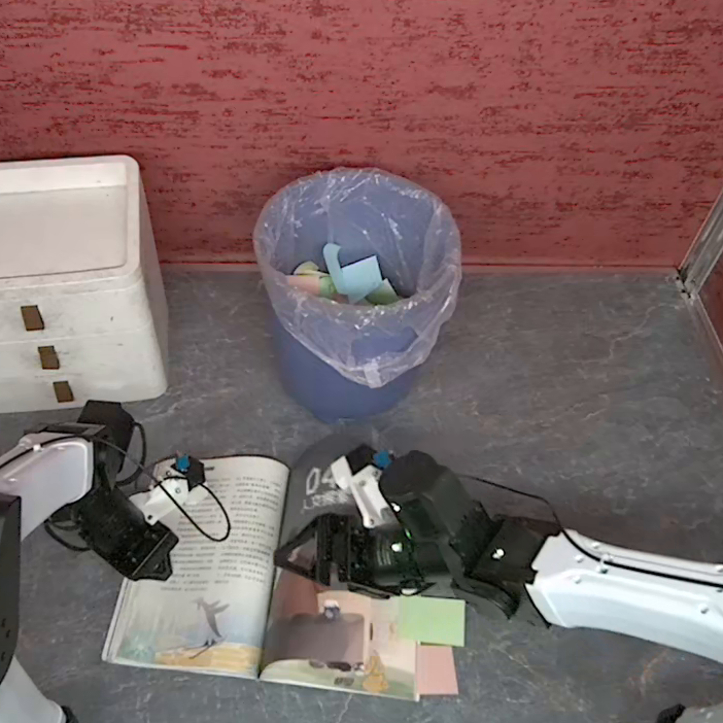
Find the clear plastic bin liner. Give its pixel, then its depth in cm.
(396, 227), 99.2 cm
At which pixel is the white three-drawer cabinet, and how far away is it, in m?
(42, 279), 0.876 m
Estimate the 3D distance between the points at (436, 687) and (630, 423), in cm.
46.8
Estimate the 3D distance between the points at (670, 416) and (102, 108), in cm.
91.2
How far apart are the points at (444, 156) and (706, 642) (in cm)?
75.6
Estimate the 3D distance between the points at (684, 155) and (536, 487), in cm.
54.7
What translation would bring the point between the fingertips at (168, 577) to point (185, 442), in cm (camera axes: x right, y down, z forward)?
0.0, -14.4, 13.2
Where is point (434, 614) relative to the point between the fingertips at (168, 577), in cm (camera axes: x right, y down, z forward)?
31.4, 3.3, -3.1
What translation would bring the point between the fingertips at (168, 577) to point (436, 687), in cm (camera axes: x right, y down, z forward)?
30.9, 9.7, -7.5
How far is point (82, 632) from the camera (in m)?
0.863
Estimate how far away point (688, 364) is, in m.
1.129
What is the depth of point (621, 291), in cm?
121.0
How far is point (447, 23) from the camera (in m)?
0.939
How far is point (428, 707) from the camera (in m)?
0.815
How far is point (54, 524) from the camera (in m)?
0.749
